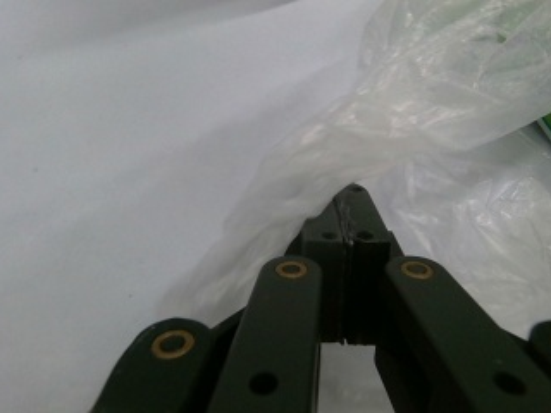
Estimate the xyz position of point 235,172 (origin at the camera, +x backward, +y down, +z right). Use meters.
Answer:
(-0.111, -0.010, -0.012)

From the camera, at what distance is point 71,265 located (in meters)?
0.10

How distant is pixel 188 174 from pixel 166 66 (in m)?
0.04

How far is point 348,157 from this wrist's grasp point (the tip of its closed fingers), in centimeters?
1.8

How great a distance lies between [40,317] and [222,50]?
0.10 metres

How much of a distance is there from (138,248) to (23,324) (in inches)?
1.19

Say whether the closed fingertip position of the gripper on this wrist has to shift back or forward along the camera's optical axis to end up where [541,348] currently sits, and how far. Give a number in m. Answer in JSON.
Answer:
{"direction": "back", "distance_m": 0.058}

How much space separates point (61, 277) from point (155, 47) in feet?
0.25

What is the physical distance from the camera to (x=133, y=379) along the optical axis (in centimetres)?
5.2

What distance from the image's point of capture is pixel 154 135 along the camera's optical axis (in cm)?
11.2

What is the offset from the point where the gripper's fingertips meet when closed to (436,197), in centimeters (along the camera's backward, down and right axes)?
(-0.2, -0.5, 3.5)

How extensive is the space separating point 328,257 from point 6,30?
115 mm

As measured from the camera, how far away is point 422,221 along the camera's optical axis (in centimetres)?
10.8

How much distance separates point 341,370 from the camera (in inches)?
3.59

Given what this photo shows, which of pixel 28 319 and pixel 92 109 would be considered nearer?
pixel 28 319

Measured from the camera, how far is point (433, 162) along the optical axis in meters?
0.12

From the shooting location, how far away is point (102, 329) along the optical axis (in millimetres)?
93

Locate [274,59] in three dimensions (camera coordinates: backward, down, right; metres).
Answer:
(-0.131, -0.052, 0.000)

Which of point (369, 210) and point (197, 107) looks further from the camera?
point (197, 107)

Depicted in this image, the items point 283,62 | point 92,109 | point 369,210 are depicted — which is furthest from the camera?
point 283,62

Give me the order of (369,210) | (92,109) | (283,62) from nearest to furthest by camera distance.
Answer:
(369,210) → (92,109) → (283,62)

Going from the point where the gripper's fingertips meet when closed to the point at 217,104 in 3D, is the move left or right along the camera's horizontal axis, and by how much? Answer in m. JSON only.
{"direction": "left", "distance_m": 0.033}

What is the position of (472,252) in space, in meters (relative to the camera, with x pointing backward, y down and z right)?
(-0.109, 0.014, 0.059)

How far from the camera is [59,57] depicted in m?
0.11

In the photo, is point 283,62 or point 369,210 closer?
point 369,210

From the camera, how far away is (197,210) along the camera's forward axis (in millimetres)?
108
